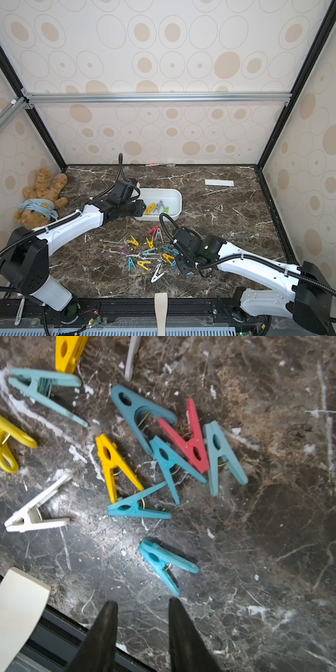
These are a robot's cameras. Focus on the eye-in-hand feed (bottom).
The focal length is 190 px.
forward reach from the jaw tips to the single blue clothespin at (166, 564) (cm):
7.3
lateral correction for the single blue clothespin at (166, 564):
right
